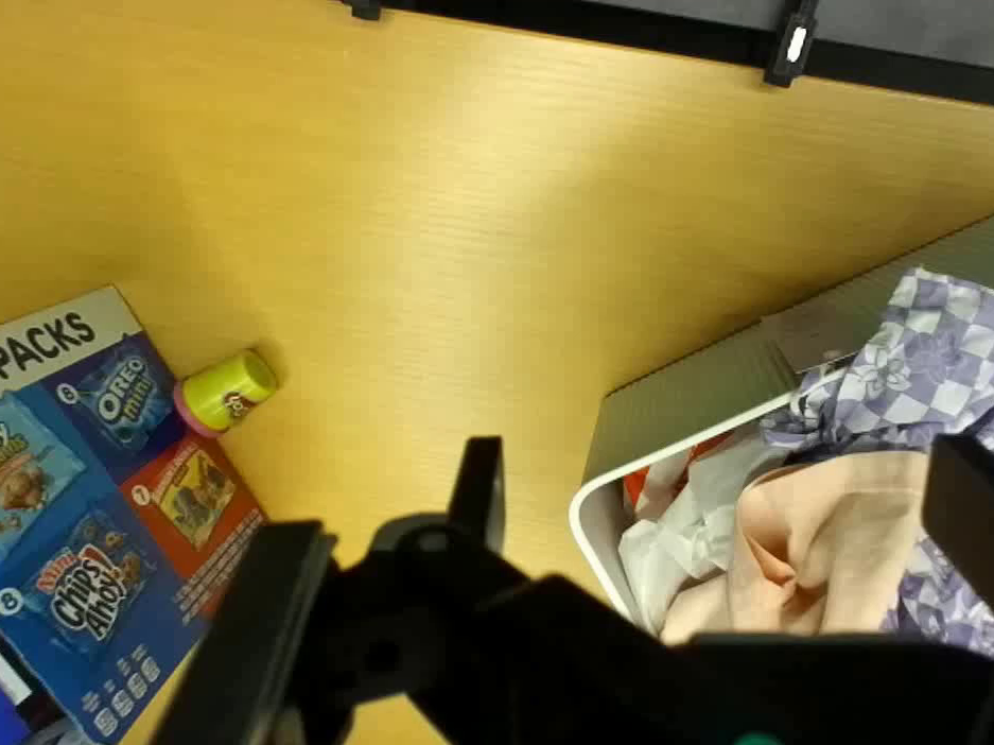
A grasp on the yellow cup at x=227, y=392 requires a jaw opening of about 2in.
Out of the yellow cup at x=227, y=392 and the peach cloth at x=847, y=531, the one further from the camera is the yellow cup.
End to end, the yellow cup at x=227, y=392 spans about 3in.
